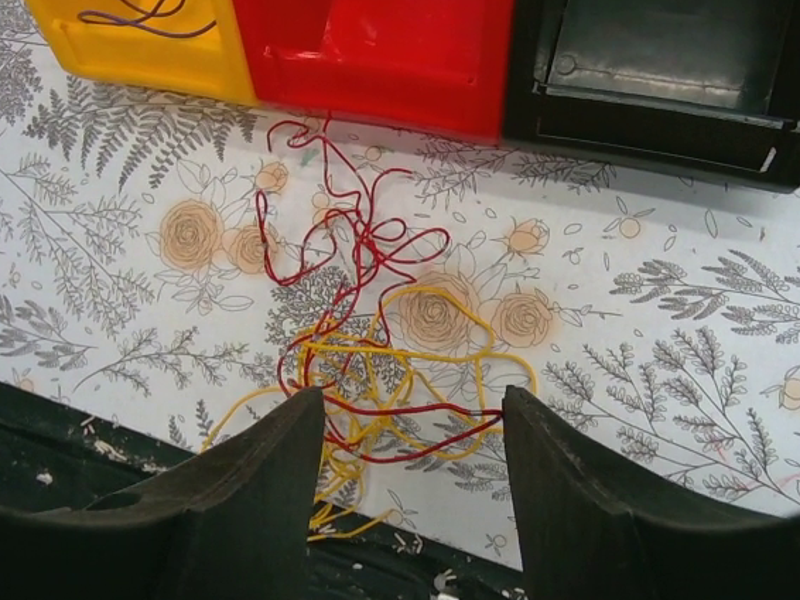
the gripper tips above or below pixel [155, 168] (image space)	below
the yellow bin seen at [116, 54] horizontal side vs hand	left
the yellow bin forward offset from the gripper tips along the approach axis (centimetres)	20.5
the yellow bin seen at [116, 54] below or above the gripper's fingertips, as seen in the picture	above
